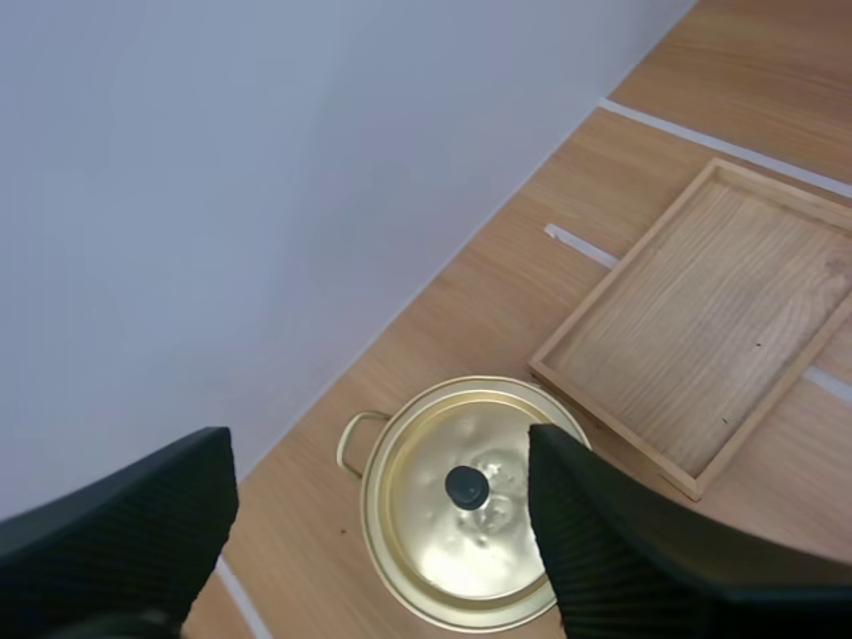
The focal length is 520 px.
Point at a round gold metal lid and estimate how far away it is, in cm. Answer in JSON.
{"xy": [447, 531], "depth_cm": 34.9}
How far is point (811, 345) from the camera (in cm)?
37.3
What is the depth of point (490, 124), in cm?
47.1
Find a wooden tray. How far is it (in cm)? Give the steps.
Pixel: (684, 346)
Edge pixels: (637, 246), (797, 378)
Size in pixels = sqrt((797 - 637)^2 + (378 - 246)^2) = 207 px
Real size: about 15.9 cm
Distance from the camera = focal length * real size / size in pixels = 520 * 15.9 / 207 = 39.9 cm
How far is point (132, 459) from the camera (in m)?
0.395
